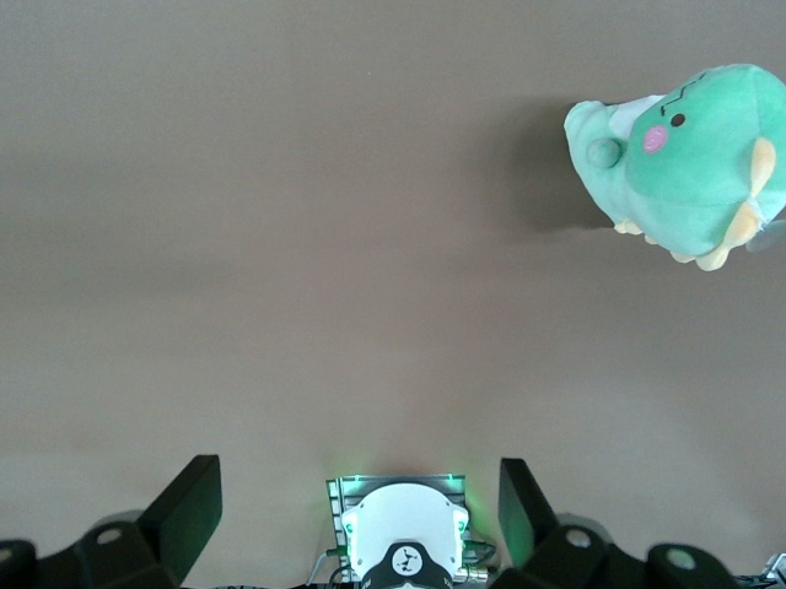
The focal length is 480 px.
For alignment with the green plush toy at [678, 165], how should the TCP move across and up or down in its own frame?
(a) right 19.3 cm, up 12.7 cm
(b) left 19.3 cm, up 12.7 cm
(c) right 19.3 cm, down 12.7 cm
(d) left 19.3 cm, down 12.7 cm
a
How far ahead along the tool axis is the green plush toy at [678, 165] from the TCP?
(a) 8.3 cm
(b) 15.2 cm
b
